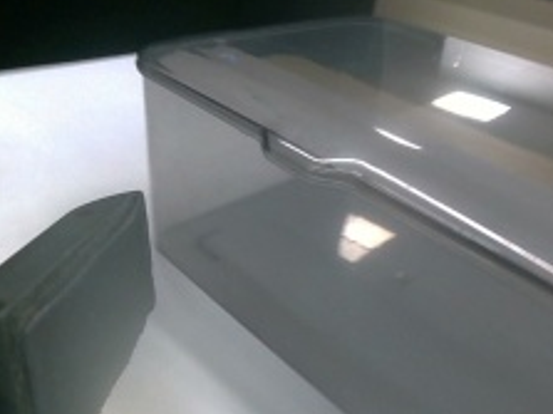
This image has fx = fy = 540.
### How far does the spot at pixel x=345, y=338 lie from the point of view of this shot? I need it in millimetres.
~199 millimetres

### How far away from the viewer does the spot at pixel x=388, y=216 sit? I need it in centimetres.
~16.3 centimetres

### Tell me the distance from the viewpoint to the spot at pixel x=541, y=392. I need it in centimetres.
~14.4 centimetres

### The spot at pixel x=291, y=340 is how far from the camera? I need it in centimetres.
~22.9 centimetres

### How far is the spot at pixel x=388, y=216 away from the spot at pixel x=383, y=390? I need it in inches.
~2.8 inches

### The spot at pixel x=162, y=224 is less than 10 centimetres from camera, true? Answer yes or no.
no

